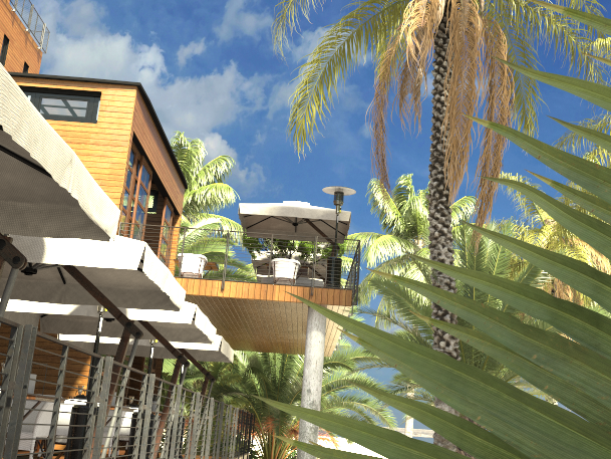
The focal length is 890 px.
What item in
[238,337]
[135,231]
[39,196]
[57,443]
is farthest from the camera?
[238,337]

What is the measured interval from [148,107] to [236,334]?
294 inches

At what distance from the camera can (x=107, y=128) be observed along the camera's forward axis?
17757 mm

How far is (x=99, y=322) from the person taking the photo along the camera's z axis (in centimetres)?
935

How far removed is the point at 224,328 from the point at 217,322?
1240 millimetres

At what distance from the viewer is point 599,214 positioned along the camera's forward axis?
0.48m

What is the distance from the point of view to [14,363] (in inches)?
165

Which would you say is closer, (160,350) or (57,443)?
(57,443)

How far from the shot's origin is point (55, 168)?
4240 mm

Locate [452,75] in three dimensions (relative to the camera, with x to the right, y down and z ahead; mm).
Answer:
(2294, -2385, 13627)

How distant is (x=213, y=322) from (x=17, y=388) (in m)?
17.7

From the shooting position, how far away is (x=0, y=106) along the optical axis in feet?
11.3

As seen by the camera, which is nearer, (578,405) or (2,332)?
(578,405)

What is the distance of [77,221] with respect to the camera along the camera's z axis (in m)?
5.69

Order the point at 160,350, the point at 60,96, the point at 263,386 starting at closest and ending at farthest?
1. the point at 160,350
2. the point at 60,96
3. the point at 263,386

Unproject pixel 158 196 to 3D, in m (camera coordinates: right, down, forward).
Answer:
(-4.16, -0.95, 25.33)

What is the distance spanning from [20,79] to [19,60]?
1807 centimetres

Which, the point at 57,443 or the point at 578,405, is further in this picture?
the point at 57,443

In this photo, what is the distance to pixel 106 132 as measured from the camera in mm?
17732

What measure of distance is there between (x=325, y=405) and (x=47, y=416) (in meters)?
22.8

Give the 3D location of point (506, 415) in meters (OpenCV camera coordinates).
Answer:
(0.11, 0.10, 0.47)

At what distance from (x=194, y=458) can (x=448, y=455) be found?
11639mm

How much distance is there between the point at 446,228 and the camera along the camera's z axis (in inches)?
559
